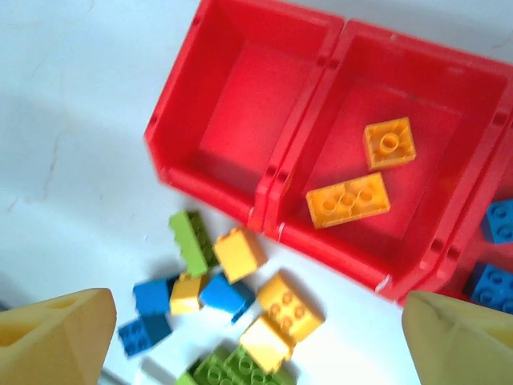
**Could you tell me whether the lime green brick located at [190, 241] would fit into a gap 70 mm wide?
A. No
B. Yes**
B. Yes

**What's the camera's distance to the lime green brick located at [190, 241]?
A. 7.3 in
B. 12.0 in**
B. 12.0 in

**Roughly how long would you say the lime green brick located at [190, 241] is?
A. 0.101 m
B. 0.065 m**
B. 0.065 m

